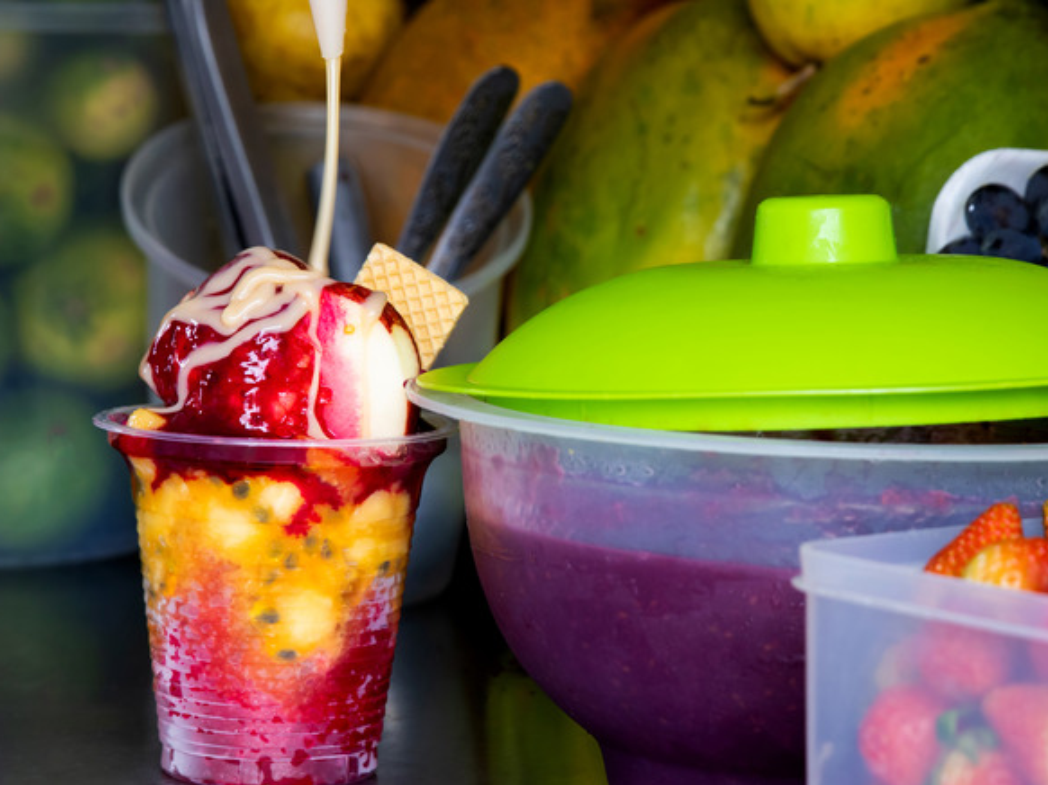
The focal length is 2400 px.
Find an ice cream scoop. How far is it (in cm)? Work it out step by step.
Pixel: (281, 355)
Edges: (152, 348), (418, 362)
Apparent span = √((418 - 152)² + (362 - 348)²) = 266 px
Physical span ≈ 7.8 cm
Distance from the camera = focal length × physical span / apparent span = 2400 × 7.8 / 266 = 70.4 cm
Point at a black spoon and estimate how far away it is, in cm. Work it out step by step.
Pixel: (501, 177)
Edges: (438, 274), (560, 83)
Apparent span = √((560 - 438)² + (274 - 83)²) = 227 px
Physical span ≈ 8.9 cm
Distance from the camera = focal length × physical span / apparent span = 2400 × 8.9 / 227 = 94.1 cm
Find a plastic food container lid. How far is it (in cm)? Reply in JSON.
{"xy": [829, 341], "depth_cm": 63.5}
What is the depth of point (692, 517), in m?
0.639
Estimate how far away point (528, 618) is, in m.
0.679
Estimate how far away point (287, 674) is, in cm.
71.0
